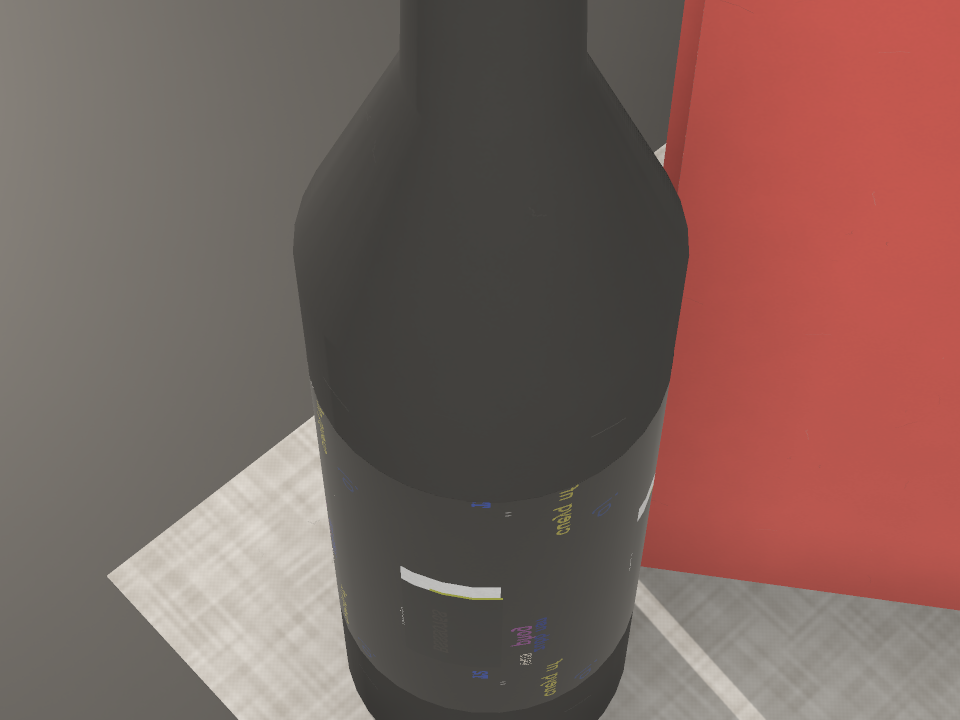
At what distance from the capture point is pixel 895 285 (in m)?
0.427

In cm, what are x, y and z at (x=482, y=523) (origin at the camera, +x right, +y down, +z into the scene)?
(0.1, 3.3, 40.7)

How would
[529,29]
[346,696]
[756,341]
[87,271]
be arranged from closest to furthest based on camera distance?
1. [529,29]
2. [756,341]
3. [346,696]
4. [87,271]

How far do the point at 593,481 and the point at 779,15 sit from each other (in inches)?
3.95

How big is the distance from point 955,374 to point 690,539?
0.110m

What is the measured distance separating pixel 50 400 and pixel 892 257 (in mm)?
270

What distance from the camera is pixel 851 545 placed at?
20.81 inches

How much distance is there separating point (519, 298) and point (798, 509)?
18.5cm

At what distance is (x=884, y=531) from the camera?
20.45 inches

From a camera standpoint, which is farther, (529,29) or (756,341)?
(756,341)

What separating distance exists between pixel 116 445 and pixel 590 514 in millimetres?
205

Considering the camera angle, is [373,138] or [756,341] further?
[756,341]

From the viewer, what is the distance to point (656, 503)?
0.525 meters

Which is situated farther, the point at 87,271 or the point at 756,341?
the point at 87,271

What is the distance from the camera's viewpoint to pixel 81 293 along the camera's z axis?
60.5cm

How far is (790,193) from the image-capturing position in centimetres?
40.6

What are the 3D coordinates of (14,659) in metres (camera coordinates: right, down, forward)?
(-0.125, 0.080, 0.543)

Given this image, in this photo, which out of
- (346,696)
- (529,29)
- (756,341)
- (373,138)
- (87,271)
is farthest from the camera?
(87,271)

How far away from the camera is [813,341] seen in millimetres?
450

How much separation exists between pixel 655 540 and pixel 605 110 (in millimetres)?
214

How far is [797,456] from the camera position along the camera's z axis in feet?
1.621

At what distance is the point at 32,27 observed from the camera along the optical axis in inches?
25.96

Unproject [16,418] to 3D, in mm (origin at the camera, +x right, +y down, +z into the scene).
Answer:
(-133, 17, 582)
